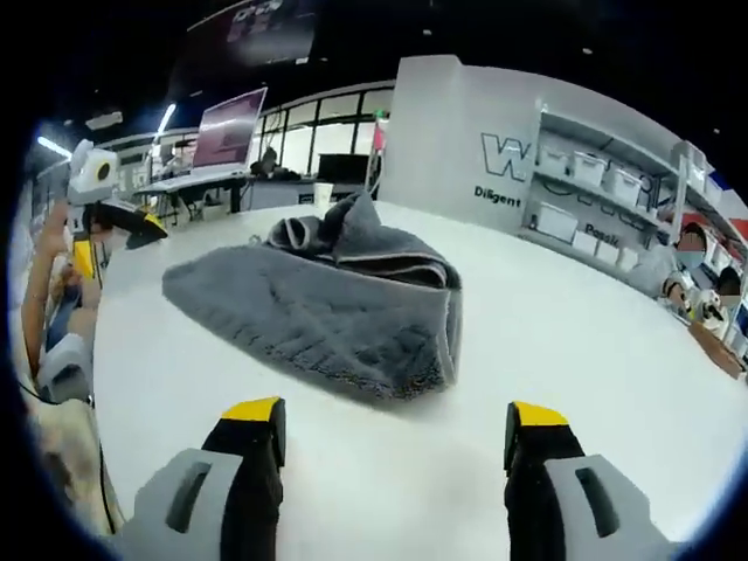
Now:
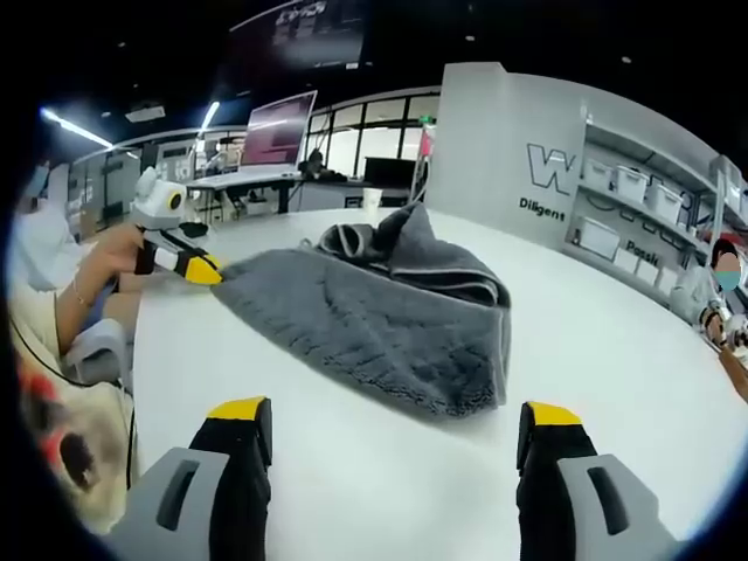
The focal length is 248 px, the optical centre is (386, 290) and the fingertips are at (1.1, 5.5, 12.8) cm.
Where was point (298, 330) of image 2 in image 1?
[242, 322]
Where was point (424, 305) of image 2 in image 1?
[369, 291]
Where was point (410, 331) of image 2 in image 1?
[353, 316]
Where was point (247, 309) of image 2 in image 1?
[194, 306]
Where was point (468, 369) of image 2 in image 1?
[411, 349]
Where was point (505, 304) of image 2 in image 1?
[455, 286]
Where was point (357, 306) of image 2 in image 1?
[298, 295]
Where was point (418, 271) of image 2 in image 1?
[363, 258]
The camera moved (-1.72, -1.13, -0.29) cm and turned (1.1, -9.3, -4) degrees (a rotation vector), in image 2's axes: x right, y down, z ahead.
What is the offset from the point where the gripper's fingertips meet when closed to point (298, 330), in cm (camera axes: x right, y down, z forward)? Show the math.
Same point in image 1: (242, 322)
Lens distortion: large, but it has little effect on this depth
With the camera's turn undone = (242, 322) rotated by (-1.1, 9.3, 4) degrees = (289, 316)
Disparity in y = 316 - 330 = -14 px
Pixels from centre = 316 - 290 = 26 px
Depth = (focal length * move down - pixels from centre * move ahead) / disparity = (248 * (-1.13) - 26 * (-0.29)) / (-14) = (-280.24 - (-7.54)) / (-14) = -272.7 / (-14) = 19.5 cm
Right of the camera ~ -7.2 cm
Down from the camera ~ 3.3 cm
From the fingertips = (right, down, depth) - fingertips = (-7.2, 3.3, 19.5) - (1.1, 5.5, 12.8) = (-8.3, -2.2, 6.7) cm
Is that point where the fingertips would close? no
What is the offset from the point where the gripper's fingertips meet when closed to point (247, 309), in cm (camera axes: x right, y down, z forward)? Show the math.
Same point in image 1: (194, 306)
Lens distortion: too large to triangulate
Depth ~ 22.6 cm
Right of the camera ~ -14.3 cm
Down from the camera ~ 1.9 cm
From the fingertips = (right, down, depth) - fingertips = (-14.3, 1.9, 22.6) - (1.1, 5.5, 12.8) = (-15.4, -3.6, 9.8) cm
Is that point where the fingertips would close? no
